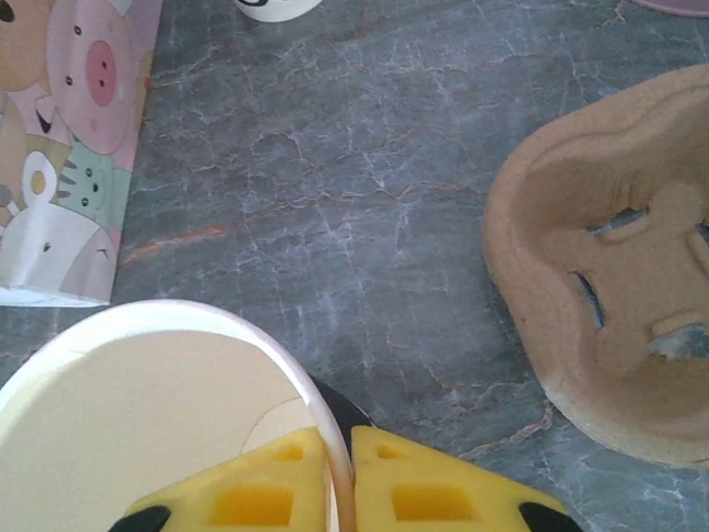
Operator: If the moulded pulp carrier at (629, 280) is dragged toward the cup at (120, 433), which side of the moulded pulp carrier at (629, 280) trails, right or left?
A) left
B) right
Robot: B
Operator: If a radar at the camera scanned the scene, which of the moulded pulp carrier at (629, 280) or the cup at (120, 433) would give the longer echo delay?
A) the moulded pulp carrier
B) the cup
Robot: A
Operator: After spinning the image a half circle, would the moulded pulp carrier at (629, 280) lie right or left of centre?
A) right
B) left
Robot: B
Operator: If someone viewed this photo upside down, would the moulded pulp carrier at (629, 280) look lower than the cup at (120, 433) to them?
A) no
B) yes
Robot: B
